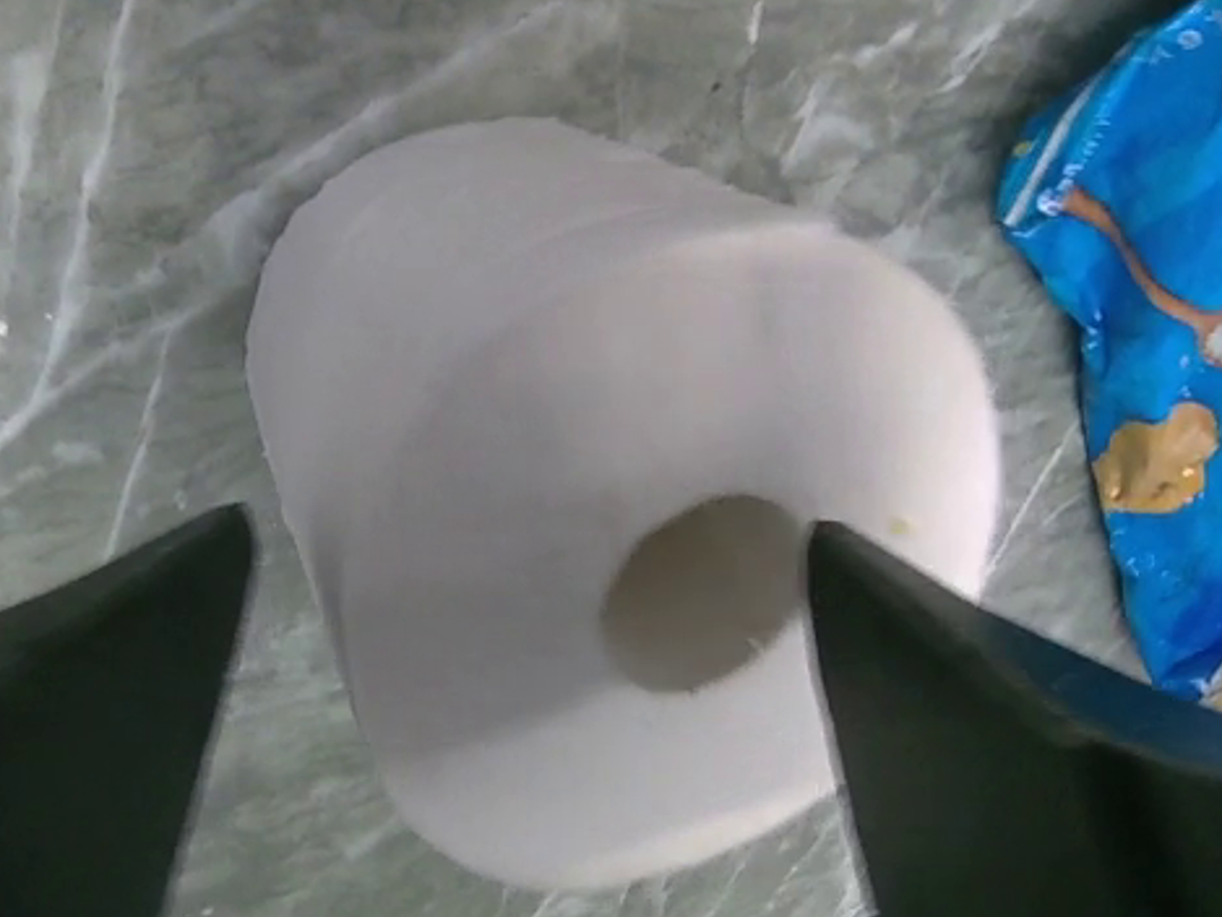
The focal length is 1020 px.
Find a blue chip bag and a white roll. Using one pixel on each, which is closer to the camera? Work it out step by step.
Blue chip bag: at (1202, 201), depth: about 24.1 cm
White roll: at (571, 381), depth: about 12.6 cm
Compare the depths: 12.6 < 24.1
Closer to the camera: white roll
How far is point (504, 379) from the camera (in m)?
0.12
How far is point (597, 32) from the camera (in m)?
0.21
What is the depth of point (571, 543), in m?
0.14
